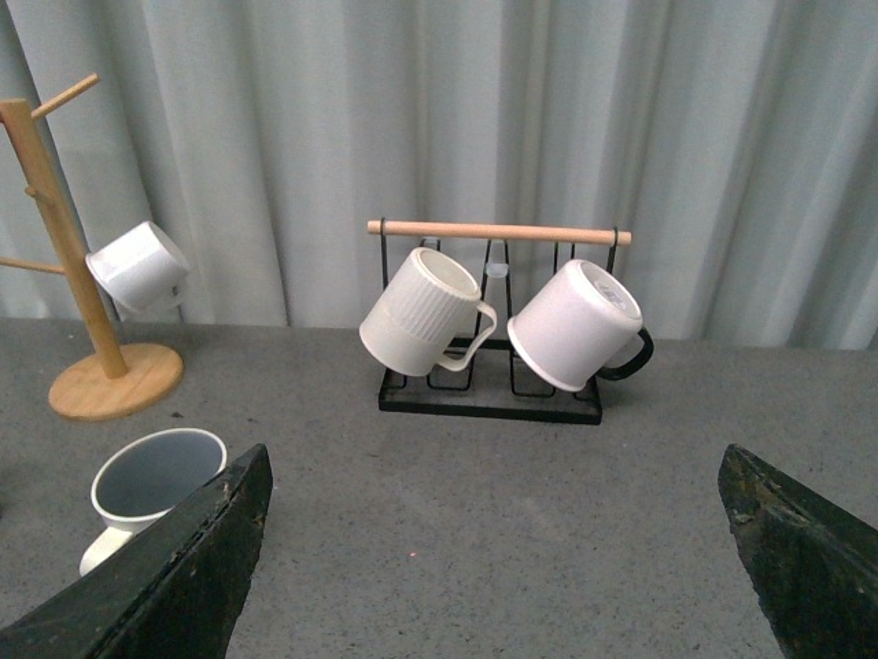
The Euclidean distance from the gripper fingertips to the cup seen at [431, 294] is 375 mm.
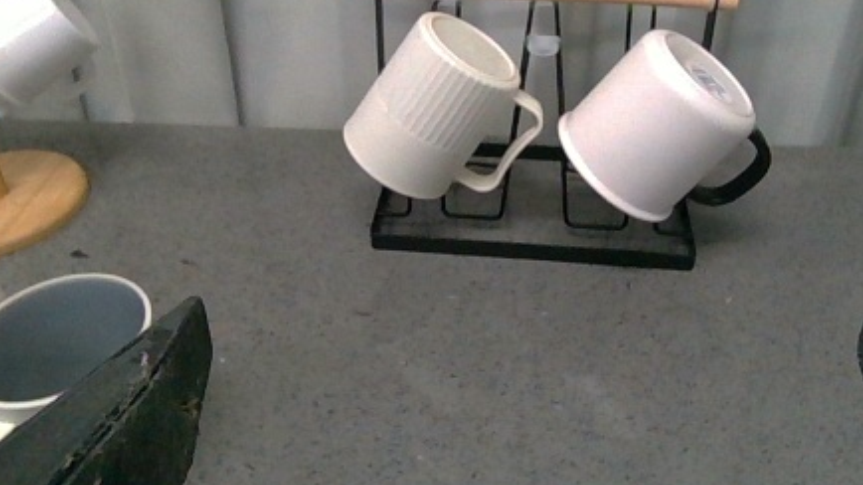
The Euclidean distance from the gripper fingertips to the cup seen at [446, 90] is 376 mm.
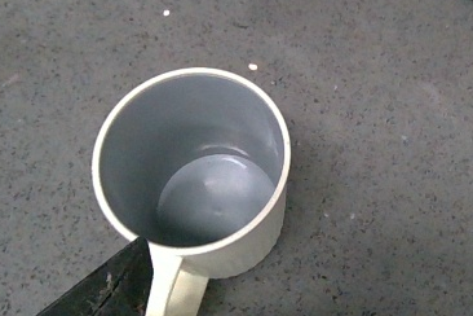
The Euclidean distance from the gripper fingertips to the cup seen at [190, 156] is 220 mm.
